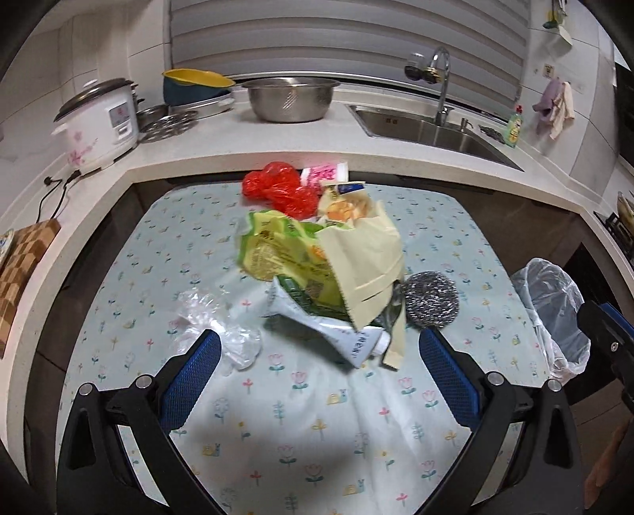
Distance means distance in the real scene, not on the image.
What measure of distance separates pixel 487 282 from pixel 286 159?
0.416 m

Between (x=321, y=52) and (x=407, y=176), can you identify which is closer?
(x=407, y=176)

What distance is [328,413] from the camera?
197 millimetres

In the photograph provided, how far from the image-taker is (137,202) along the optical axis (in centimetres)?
47.1

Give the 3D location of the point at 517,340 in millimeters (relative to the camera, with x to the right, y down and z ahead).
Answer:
(276, 115, 239)

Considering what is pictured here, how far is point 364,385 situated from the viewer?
217mm

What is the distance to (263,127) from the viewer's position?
1.779 feet

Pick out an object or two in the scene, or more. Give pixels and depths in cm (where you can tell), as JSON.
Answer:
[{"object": "cream paper pouch", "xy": [365, 269], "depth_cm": 19.6}, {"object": "flowered tablecloth", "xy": [301, 436], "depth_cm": 18.0}, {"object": "wooden board", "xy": [20, 269]}, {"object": "steel colander", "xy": [291, 97], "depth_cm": 50.8}, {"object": "rice cooker", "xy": [99, 123]}, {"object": "clear plastic bag", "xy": [214, 317]}]

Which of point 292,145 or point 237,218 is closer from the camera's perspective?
point 237,218

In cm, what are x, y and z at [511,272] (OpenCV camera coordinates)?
(82.3, 6.5, 79.9)

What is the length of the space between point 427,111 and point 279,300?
1055 mm

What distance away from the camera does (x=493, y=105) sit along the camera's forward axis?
2.690ft

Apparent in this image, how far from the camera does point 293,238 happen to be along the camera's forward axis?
0.832 ft

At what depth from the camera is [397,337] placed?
22.3 cm

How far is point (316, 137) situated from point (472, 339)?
1.591ft

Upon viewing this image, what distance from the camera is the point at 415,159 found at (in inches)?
17.75

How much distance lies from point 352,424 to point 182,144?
24.83 inches

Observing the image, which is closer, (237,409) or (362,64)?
(237,409)
